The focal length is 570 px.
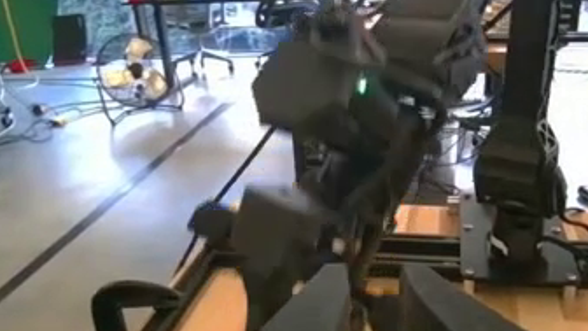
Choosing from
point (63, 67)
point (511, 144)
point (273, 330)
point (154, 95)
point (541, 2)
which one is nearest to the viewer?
point (273, 330)

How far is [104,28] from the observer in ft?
16.78

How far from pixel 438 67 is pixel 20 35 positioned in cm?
537.1

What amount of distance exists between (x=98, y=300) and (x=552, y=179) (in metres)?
0.50

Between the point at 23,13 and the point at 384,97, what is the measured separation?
17.577ft

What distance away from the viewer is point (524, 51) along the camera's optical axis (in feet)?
1.78

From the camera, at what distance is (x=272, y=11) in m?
4.03

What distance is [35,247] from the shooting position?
8.753 feet

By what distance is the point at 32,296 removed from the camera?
7.525 feet

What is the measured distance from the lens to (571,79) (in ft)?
12.30

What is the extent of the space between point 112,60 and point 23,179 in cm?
159.0

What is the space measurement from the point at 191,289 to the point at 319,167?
0.35 meters

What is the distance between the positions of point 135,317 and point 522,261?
438mm

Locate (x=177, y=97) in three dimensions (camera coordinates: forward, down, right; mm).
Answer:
(4647, -542, -927)

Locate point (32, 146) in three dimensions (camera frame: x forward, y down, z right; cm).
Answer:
(401.8, -12.8, -180.4)

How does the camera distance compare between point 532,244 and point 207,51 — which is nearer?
point 532,244

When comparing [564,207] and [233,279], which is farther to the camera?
[233,279]

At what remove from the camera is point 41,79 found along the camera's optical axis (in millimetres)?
5243

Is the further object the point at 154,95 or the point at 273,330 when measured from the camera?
the point at 154,95

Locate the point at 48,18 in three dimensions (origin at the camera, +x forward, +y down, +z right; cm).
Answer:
(500.0, -124.8, -209.0)

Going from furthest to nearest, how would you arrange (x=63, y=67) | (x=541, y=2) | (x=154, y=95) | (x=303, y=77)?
1. (x=63, y=67)
2. (x=154, y=95)
3. (x=541, y=2)
4. (x=303, y=77)

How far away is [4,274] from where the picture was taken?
97.39 inches

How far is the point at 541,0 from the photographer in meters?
0.52
